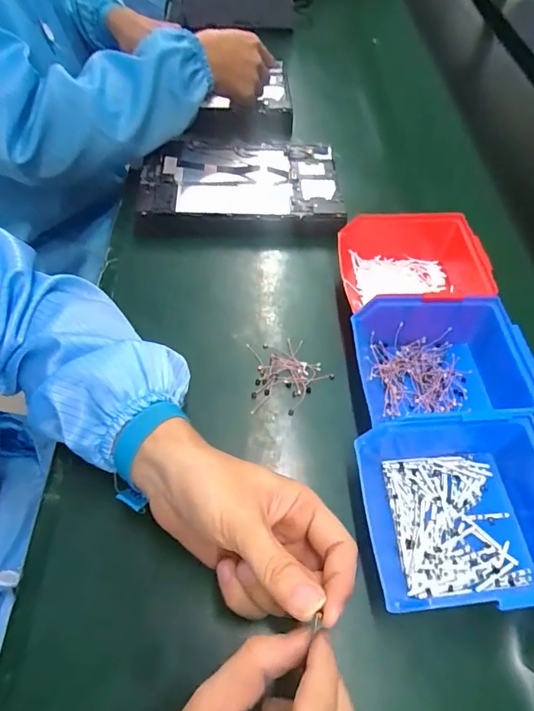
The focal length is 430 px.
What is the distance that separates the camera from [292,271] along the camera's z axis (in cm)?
48.9

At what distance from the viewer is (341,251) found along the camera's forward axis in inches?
18.88

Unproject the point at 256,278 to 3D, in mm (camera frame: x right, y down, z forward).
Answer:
(-11, -85, 485)

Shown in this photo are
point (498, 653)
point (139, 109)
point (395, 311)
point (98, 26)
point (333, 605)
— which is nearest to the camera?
point (333, 605)

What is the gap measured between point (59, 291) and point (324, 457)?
0.873ft

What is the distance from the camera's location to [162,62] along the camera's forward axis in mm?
519

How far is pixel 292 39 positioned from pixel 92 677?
3.549 feet

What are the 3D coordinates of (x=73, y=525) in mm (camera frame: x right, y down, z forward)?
(-147, 130, 336)

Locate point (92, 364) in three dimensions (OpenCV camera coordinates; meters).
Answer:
(-0.120, 0.006, 0.309)

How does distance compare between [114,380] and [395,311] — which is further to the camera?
[395,311]

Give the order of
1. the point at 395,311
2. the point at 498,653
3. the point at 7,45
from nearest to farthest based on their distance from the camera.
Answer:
the point at 498,653 < the point at 395,311 < the point at 7,45

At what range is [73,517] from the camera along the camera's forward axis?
1.111 ft

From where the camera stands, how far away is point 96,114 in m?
0.475

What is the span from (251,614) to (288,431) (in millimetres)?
164

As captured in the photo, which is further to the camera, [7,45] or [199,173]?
[199,173]

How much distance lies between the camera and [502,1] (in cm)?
125.3

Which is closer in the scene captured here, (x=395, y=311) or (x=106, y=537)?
(x=106, y=537)

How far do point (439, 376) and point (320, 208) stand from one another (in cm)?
24.8

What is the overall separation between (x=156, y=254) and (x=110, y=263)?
0.051 m

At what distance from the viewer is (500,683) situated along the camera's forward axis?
27.5 centimetres

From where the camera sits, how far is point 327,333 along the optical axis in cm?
43.7

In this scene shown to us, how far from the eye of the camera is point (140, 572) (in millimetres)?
328

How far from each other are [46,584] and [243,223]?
0.397 meters
